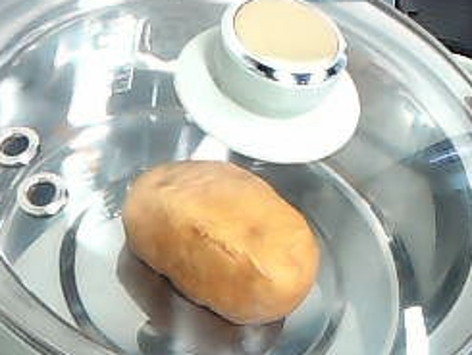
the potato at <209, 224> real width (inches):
2.4
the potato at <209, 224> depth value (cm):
37.0
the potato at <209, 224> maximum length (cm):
9.1
